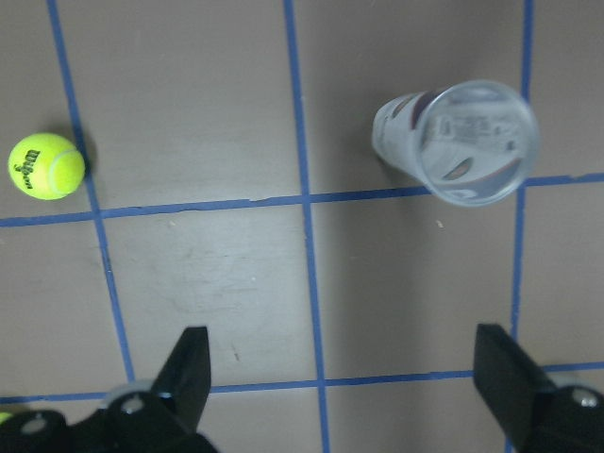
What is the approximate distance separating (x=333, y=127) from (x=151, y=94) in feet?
0.639

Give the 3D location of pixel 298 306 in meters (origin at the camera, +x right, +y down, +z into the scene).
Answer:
(-0.013, 0.097, 0.529)

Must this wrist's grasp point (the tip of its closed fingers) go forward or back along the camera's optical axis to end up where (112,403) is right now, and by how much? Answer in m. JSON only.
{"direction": "back", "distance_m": 0.061}

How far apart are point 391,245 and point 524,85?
0.220 m

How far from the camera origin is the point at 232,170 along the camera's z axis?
485 millimetres

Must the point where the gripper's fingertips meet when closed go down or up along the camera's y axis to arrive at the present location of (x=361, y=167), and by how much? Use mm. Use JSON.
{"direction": "up", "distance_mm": 102}

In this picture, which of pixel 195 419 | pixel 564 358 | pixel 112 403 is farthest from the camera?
pixel 564 358

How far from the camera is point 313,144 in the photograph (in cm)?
47.8

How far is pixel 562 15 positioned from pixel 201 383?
0.496 meters

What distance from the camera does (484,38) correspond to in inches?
17.66

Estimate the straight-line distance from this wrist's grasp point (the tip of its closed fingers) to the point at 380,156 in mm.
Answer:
344

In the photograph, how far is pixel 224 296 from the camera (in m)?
0.526

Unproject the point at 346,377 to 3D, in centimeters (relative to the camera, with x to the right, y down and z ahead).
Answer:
(4.7, 19.3, 55.6)

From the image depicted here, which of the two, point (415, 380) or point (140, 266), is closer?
point (140, 266)

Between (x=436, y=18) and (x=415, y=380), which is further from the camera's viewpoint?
(x=415, y=380)

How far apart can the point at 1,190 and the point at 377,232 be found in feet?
1.391

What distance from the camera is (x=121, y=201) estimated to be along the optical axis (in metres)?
0.495

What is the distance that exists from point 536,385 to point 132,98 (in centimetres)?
46.5

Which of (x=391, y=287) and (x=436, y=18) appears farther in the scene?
(x=391, y=287)

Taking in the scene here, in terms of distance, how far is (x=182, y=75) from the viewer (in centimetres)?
45.8

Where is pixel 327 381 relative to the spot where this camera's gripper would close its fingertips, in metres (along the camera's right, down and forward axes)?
(0.010, 0.159, 0.398)

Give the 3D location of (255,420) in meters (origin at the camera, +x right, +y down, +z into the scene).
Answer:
(-0.071, 0.254, 0.573)

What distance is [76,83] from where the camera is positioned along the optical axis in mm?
460

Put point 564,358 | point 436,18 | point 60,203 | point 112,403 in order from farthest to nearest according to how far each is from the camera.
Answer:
point 564,358, point 60,203, point 436,18, point 112,403

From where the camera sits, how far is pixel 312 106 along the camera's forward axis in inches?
18.37

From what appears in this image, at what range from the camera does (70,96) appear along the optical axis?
46.4 cm

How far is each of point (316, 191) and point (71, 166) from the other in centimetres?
25.4
